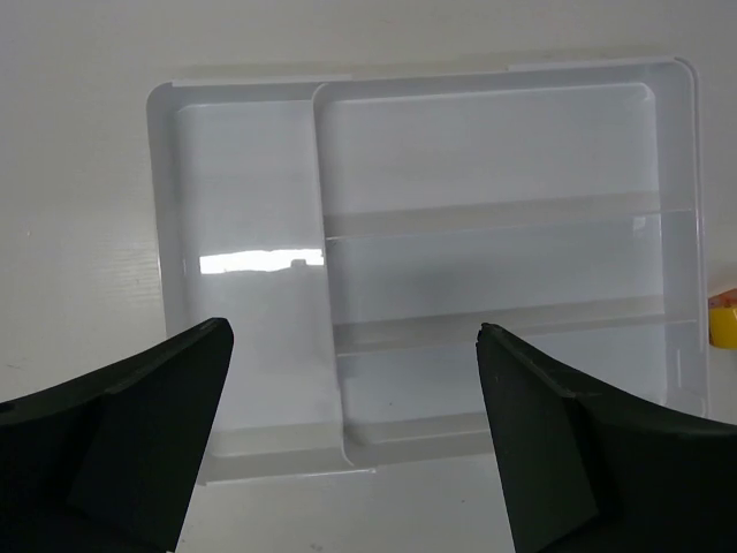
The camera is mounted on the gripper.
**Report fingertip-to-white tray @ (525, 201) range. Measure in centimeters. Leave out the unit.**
24.4

